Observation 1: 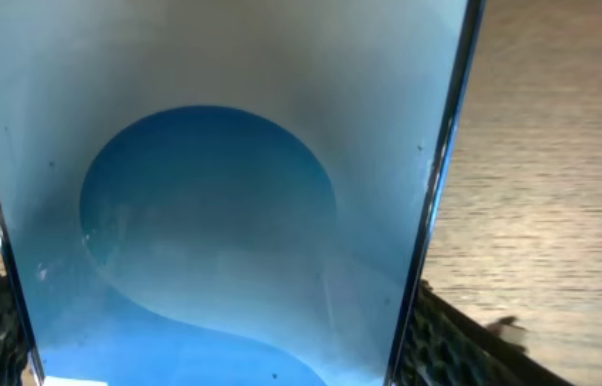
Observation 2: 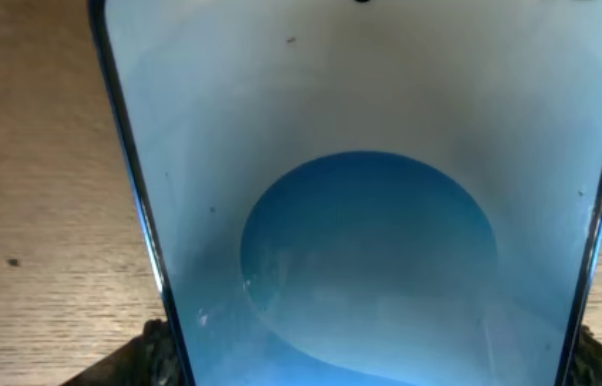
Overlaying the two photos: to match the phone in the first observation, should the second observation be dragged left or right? left
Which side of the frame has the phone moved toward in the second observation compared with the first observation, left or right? right
